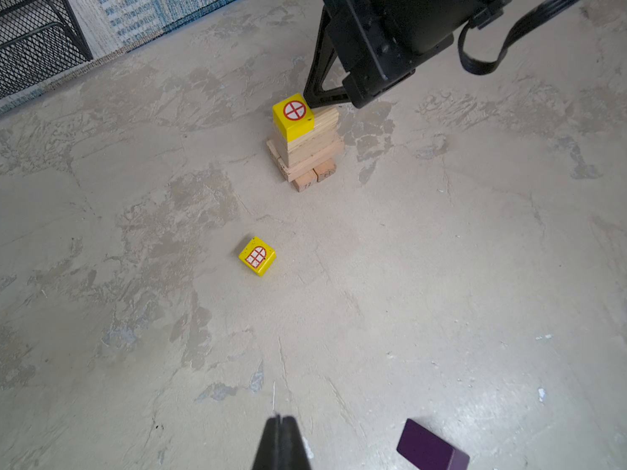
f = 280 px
To move the purple block @ 433,455 onto the spot of the wood block tower by the shortest path, which way does it go in the image, left or right? left
If this image were displayed normally, would the purple block @ 433,455 show up on the left or right half? right
